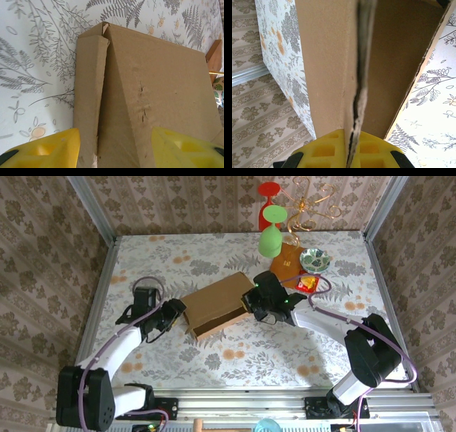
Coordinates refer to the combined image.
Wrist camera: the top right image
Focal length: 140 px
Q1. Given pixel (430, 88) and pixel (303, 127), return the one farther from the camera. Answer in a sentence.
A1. Pixel (303, 127) is deeper.

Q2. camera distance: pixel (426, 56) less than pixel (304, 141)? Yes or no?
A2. yes

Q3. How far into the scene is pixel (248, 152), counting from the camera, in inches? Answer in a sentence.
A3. It's roughly 21.8 inches from the lens.

